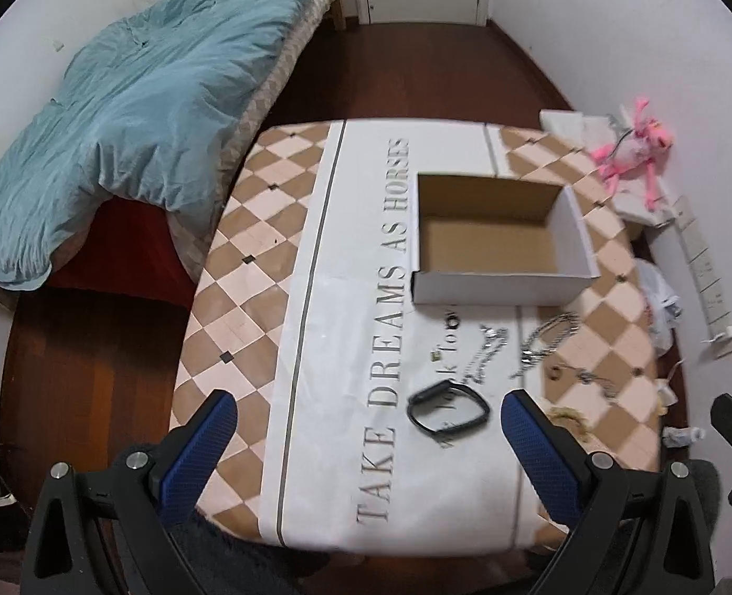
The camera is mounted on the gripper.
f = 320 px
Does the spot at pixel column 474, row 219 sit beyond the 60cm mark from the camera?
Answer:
no
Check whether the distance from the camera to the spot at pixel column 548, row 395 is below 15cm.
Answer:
no
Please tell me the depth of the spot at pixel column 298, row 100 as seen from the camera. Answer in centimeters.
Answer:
127.1cm
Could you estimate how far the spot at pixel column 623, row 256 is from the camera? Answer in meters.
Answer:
0.325m
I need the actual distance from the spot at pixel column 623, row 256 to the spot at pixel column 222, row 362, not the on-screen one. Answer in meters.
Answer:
0.514m
